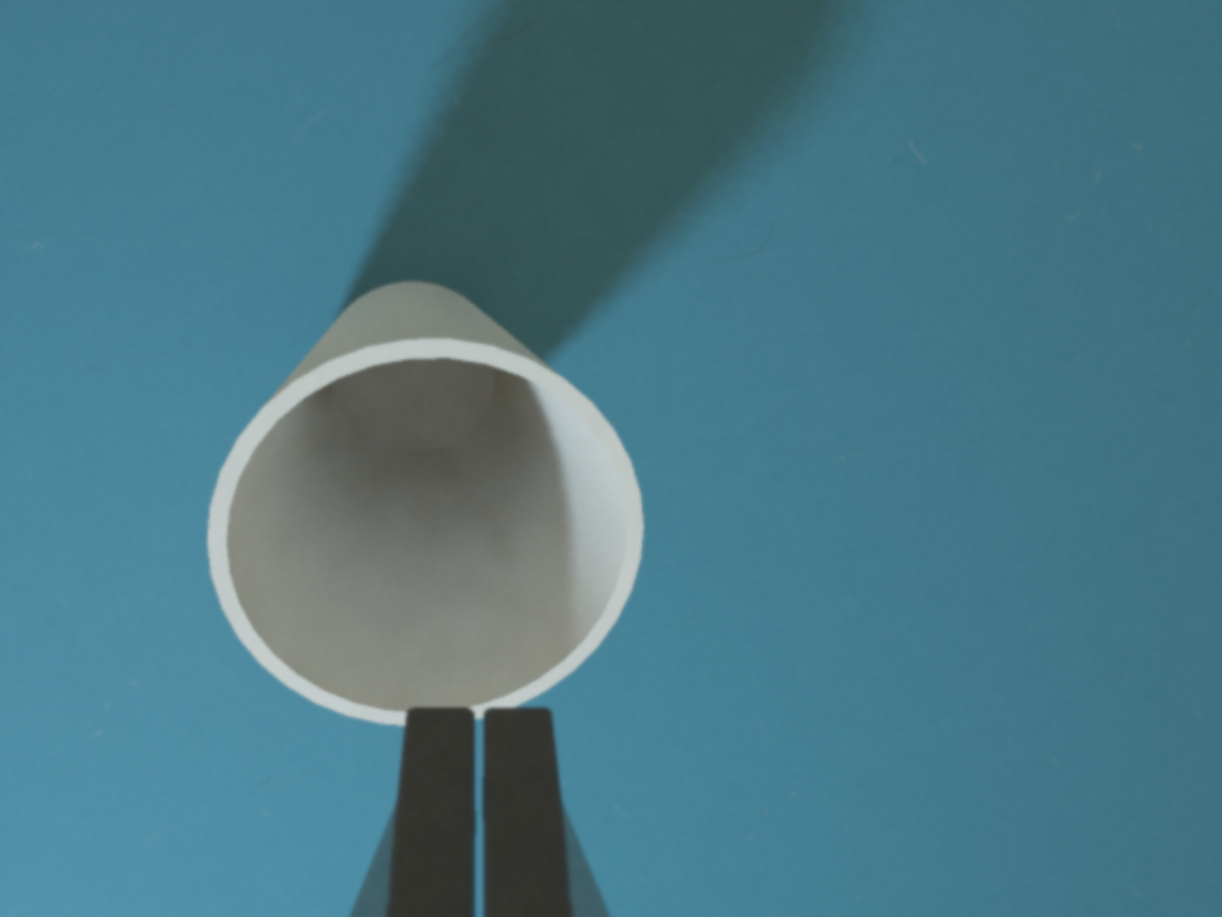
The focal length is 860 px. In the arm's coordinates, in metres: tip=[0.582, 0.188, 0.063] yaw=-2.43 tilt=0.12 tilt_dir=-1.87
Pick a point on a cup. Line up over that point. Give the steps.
Cup: at (424, 516)
Going straight down, the gripper lands at: (423, 366)
Gap right in the image ≈ -0.002 m
Gap up in the image ≈ -0.030 m
Image right, in the arm's axes = (cos(yaw), sin(yaw)) = (cos(-2.43), sin(-2.43)) = (-0.757, -0.653)
Image up, in the arm's axes = (-sin(yaw), cos(yaw)) = (0.653, -0.757)
Move = gap right * image right + gap up * image up = -0.002 * (-0.757, -0.653) + (-0.030) * (0.653, -0.757) = (-0.018, 0.024) m
New position = tip + move = (0.582, 0.188) + (-0.018, 0.024) = (0.564, 0.212) m
Distance to move = sqrt((-0.018)^2 + 0.024^2) = 0.030 m
Lined up to begin with (within 0.02 m)? 0.030 >= 0.02, so no
